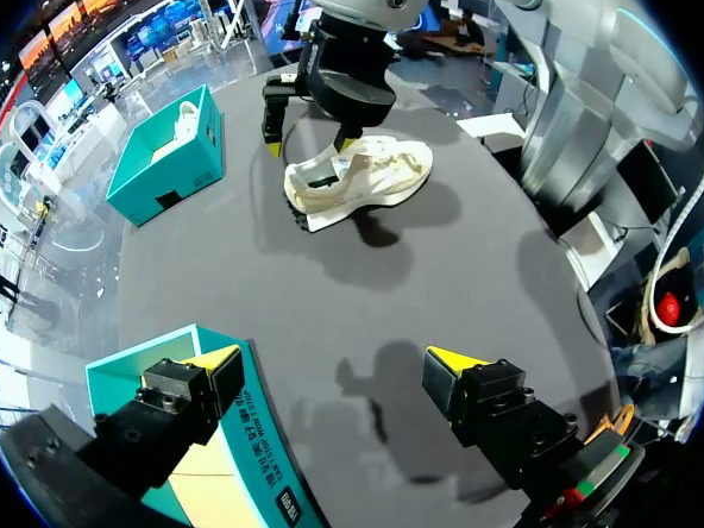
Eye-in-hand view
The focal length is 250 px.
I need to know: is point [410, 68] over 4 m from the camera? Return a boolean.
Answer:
False
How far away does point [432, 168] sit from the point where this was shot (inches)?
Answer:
Point [432, 168] sits about 19.0 in away.
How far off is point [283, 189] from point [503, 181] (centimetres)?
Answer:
Roughly 47.7 cm.
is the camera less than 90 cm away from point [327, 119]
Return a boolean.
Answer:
True
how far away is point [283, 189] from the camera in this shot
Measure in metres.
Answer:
Close to 0.490 m.
